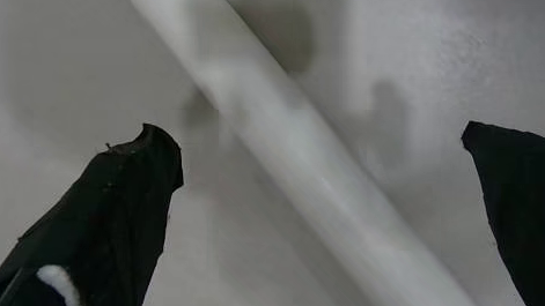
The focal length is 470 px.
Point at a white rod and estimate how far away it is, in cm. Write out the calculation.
Location: (236, 86)
Edges: (221, 119), (282, 69)
Apparent span = √((282 - 221)² + (119 - 69)²) = 79 px
Real span ≈ 2.6 cm
Depth = focal length · real span / apparent span = 470 · 2.6 / 79 = 15.5 cm
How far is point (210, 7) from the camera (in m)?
0.154
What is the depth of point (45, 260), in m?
0.060
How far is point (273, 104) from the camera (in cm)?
15.5
